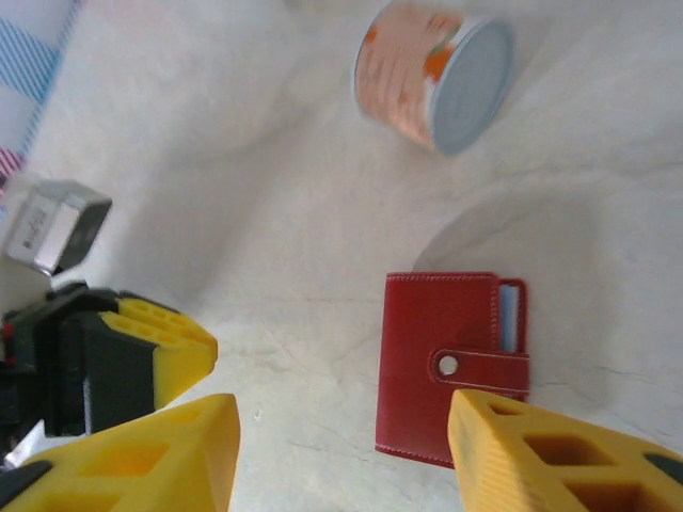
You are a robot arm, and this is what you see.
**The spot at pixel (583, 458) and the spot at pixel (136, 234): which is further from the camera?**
The spot at pixel (136, 234) is the more distant one.

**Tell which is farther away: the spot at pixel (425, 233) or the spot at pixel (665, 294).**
The spot at pixel (425, 233) is the more distant one.

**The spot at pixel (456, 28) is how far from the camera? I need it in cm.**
Its depth is about 21.7cm.

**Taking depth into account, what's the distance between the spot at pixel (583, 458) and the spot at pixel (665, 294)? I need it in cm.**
Around 18.5cm.

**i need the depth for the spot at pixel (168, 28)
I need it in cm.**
Approximately 48.7cm.

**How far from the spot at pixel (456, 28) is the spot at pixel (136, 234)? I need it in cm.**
They're about 35.3cm apart.

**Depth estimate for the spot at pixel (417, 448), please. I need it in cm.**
Its depth is about 22.9cm.

